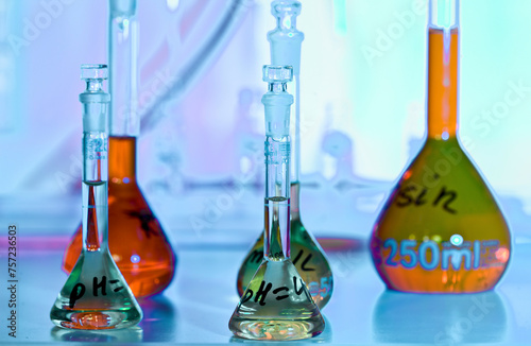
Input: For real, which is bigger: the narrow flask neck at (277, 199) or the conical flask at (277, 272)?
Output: the conical flask
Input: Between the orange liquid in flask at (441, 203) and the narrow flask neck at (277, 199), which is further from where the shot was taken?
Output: the orange liquid in flask
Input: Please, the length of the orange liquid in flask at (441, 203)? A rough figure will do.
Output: approx. 0.15m
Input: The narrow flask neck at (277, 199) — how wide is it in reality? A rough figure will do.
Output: approx. 0.01m
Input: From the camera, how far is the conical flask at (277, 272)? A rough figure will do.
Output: approx. 0.61m
